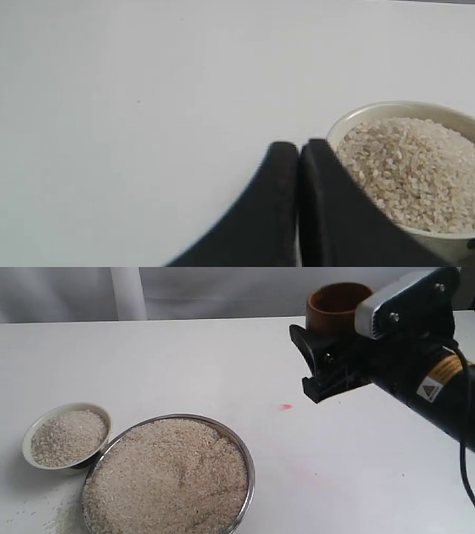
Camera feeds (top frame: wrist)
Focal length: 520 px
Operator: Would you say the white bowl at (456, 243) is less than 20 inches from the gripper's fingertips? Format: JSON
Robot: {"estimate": true}
